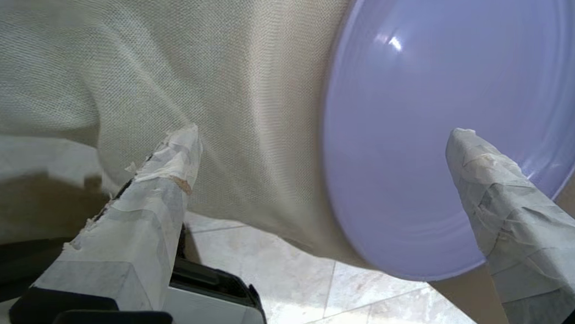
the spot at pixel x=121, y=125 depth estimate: 13.7 cm
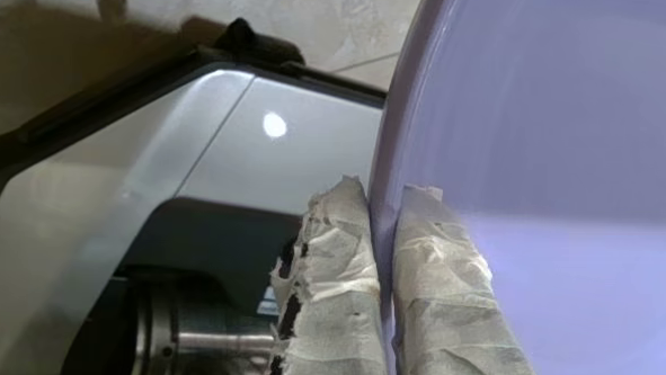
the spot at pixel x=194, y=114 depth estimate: 46.5 cm
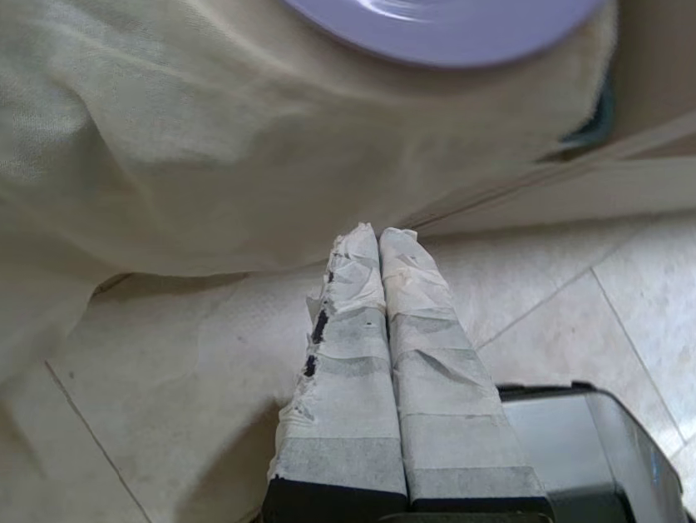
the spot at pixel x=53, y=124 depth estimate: 21.5 cm
